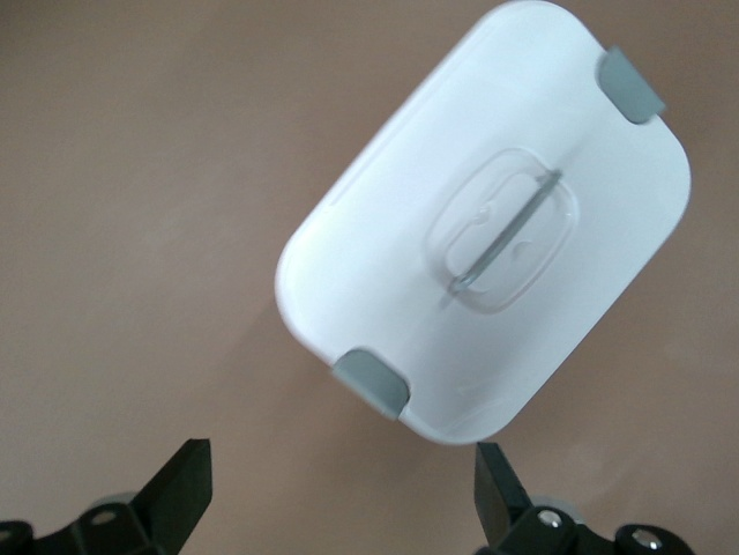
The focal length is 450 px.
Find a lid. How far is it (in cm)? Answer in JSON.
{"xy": [497, 216], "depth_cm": 35.7}
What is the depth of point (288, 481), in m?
0.511
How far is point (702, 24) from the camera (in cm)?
51.4
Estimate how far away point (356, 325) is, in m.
0.346
